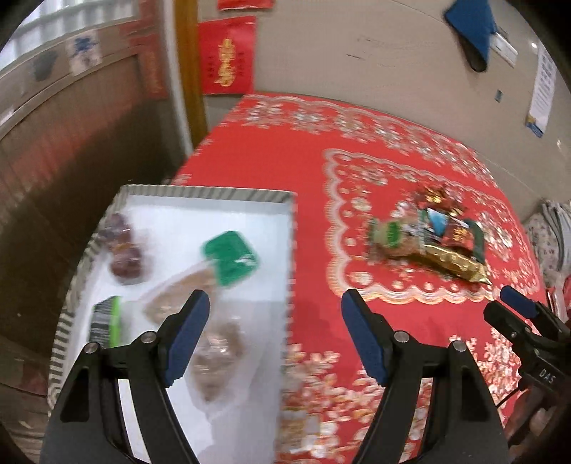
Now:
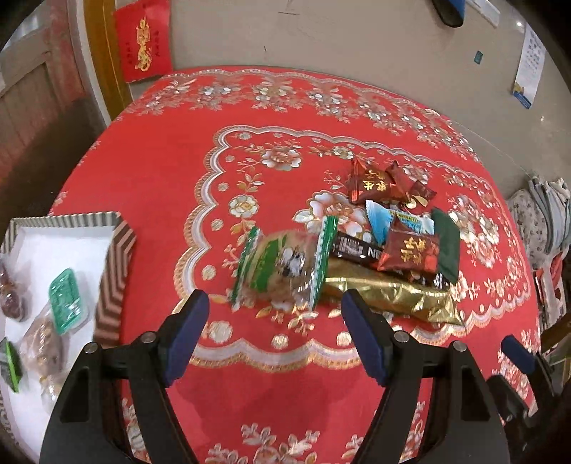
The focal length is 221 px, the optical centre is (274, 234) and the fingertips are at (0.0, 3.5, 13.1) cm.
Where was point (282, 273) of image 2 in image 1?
[407, 235]
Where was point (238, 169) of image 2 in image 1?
[349, 180]
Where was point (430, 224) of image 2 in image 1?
[466, 226]
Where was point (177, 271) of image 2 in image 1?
[327, 240]
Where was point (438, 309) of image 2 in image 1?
[476, 272]
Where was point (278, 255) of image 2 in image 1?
[400, 228]
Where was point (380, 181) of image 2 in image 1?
[436, 196]
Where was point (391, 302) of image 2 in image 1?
[451, 262]
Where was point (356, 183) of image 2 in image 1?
[421, 197]
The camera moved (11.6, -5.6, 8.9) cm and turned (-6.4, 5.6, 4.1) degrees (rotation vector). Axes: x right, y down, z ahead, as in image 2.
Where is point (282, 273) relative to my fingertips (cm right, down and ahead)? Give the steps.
In image 1: (407, 235)
Lens distortion: too large to triangulate
Depth ≈ 13.0 cm
Right of the camera = (x - centre x) * depth / focal length = (282 - 274) * 13.0 / 221 = 0.5 cm
Down from the camera = (y - centre y) * depth / focal length = (273 - 234) * 13.0 / 221 = 2.3 cm
Offset = (right, down, depth) - fingertips = (0.5, 2.3, 13.0) - (0.0, 3.5, 13.1) = (0.5, -1.2, -0.1) cm
If I closed now, would that point be between the fingertips? maybe
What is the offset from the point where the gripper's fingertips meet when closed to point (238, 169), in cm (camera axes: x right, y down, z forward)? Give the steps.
In image 1: (349, 180)
Lens distortion: too large to triangulate
Depth ≈ 22.9 cm
Right of the camera ≈ -3.8 cm
Down from the camera ≈ -7.0 cm
Offset = (right, down, depth) - fingertips = (-3.8, -7.0, 22.9) - (0.0, 3.5, 13.1) = (-3.8, -10.5, 9.8) cm
If I closed now, would that point be between the fingertips? no
